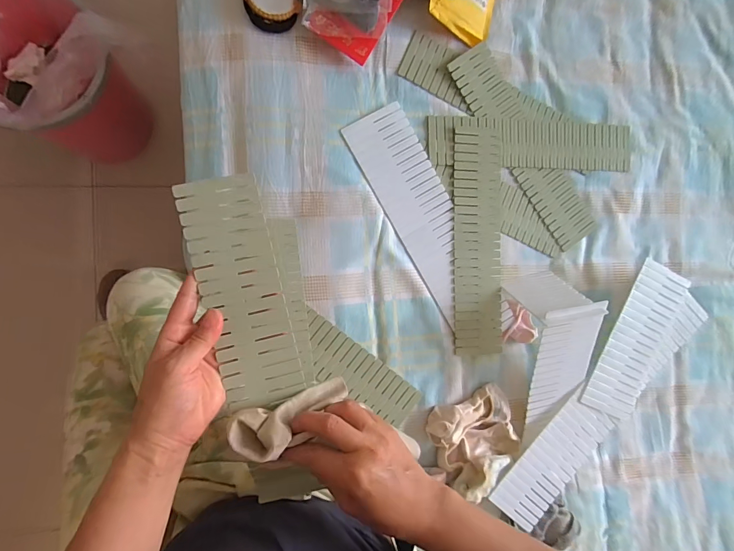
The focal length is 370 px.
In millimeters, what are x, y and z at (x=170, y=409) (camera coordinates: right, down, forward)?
(-152, 104, 287)

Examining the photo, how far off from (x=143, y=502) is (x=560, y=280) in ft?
1.770

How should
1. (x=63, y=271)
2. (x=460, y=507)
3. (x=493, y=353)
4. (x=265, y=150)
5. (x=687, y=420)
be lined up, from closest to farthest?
1. (x=460, y=507)
2. (x=265, y=150)
3. (x=493, y=353)
4. (x=687, y=420)
5. (x=63, y=271)

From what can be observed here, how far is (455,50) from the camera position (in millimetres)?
517

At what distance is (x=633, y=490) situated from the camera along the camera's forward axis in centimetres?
57.9

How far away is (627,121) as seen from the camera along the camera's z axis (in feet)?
1.826

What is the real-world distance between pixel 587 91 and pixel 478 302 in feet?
1.174

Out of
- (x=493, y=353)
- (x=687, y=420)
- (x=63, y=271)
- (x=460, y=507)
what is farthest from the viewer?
(x=63, y=271)

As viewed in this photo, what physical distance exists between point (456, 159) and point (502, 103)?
110 millimetres

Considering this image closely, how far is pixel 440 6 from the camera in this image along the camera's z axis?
48.5 cm

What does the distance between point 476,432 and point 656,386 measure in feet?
1.004

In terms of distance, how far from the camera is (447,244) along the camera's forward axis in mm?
518

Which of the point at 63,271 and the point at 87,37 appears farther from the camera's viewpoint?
the point at 63,271

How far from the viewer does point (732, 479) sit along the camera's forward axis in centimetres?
60.9

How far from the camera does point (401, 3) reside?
1.620 feet

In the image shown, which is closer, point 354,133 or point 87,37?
point 354,133

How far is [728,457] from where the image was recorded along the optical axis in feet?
1.997

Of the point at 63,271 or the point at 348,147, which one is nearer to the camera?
the point at 348,147

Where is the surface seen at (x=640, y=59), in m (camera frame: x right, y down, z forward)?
(0.416, -0.329, 0.564)

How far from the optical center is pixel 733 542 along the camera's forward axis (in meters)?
0.596

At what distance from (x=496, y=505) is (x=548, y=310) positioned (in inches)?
11.27

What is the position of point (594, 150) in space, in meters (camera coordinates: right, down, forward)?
(0.337, -0.185, 0.551)

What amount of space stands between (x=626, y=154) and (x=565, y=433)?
0.423m
